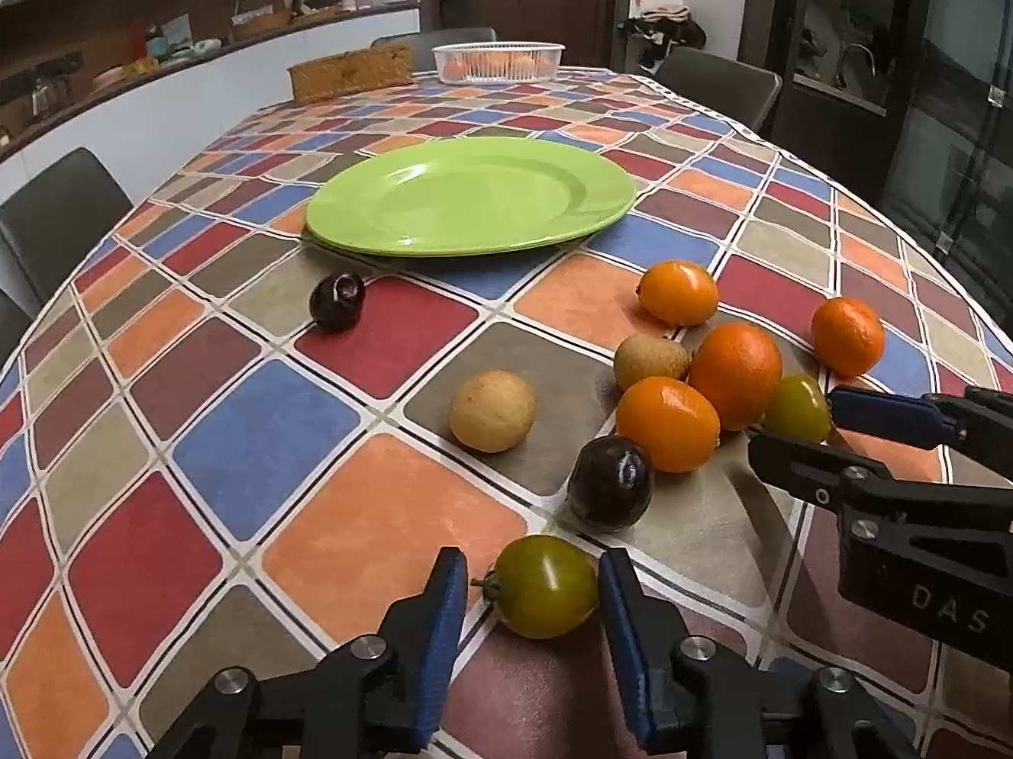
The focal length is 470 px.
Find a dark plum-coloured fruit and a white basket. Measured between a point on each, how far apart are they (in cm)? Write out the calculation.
Dark plum-coloured fruit: pixel (611, 482), depth ~ 12.8 cm
White basket: pixel (505, 62), depth ~ 64.5 cm
Difference across the image ~ 70.3 cm
Depth difference = 64.5 - 12.8 = 51.7 cm
Total distance = sqrt(difference across the image**2 + depth difference**2) = sqrt(70.3**2 + 51.7**2) = 87.3 cm
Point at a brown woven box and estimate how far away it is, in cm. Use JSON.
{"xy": [353, 72], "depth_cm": 67.1}
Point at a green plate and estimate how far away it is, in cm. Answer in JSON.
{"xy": [467, 193], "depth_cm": 29.4}
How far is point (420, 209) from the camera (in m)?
0.278
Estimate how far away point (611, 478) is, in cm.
12.8
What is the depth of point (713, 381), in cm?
15.0
